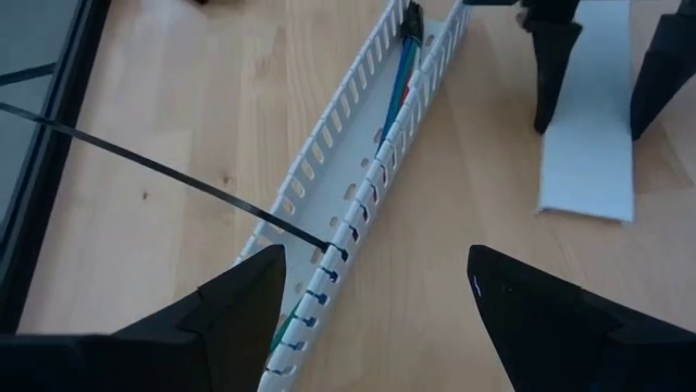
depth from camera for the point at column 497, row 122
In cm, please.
25.9 cm.
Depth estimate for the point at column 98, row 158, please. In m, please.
0.318 m.
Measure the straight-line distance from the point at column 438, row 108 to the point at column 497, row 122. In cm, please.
4.5 cm.
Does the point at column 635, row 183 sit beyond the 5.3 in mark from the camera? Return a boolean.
True
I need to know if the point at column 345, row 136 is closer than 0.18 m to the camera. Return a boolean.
False
